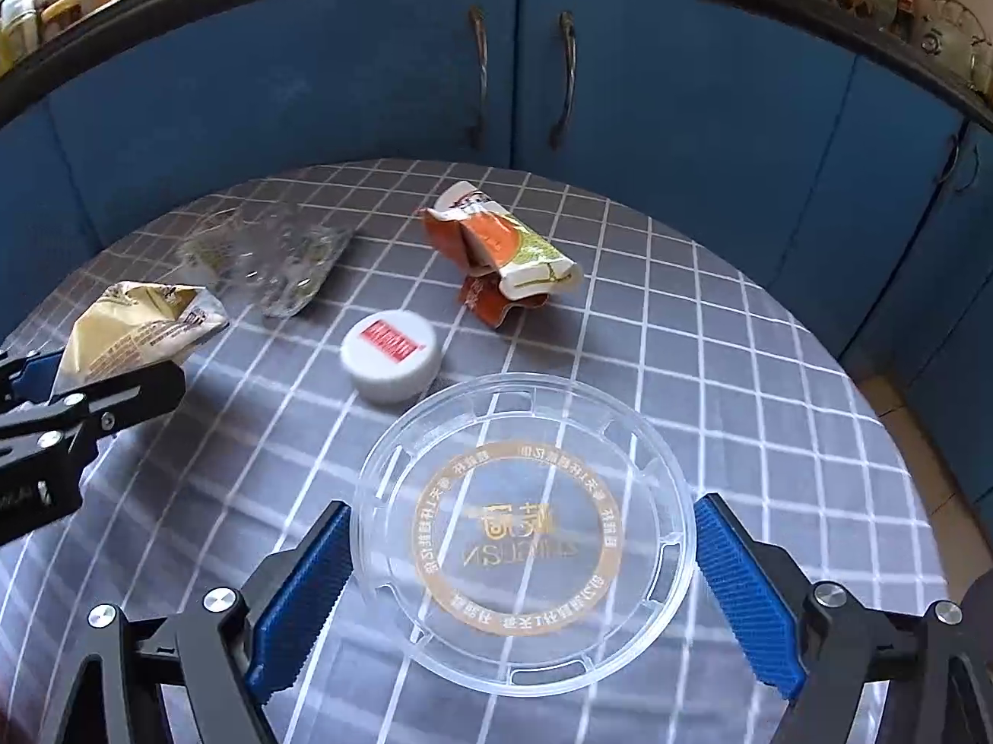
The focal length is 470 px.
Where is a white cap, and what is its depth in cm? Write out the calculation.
Location: (391, 350)
Edges: (350, 376), (436, 333)
Size in the image = sqrt((436 - 350)**2 + (376 - 333)**2) = 96 px
True size ~ 3.7 cm
Depth = focal length * true size / size in the image = 470 * 3.7 / 96 = 18.1 cm
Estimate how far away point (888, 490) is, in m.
0.154
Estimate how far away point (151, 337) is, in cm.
12.4
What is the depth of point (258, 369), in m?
0.179
